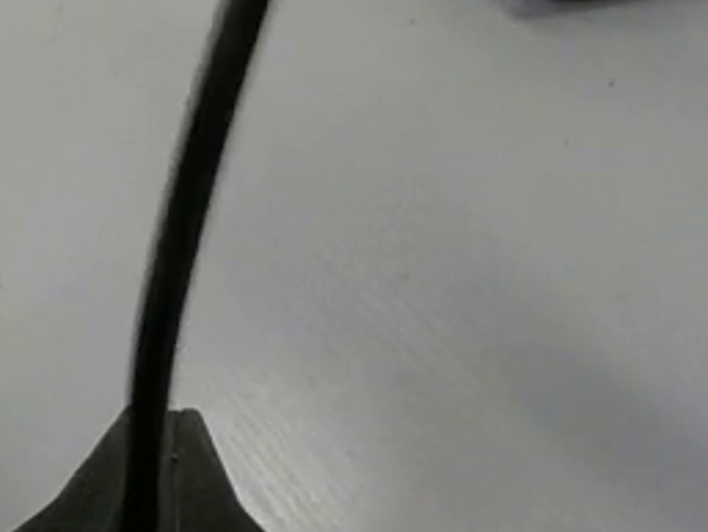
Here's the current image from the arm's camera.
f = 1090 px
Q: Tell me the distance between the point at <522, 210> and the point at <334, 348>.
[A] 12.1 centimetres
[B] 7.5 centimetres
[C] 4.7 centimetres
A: B
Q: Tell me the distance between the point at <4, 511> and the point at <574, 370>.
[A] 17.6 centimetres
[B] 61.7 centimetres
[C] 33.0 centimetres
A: A
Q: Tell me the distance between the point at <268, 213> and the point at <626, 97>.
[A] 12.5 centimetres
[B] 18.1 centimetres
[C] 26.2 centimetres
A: A
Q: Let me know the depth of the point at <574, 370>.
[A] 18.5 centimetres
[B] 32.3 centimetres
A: B
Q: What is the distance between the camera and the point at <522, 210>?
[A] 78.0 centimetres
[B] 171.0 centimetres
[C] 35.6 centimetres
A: C
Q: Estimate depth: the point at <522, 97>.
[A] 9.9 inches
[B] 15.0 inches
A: B
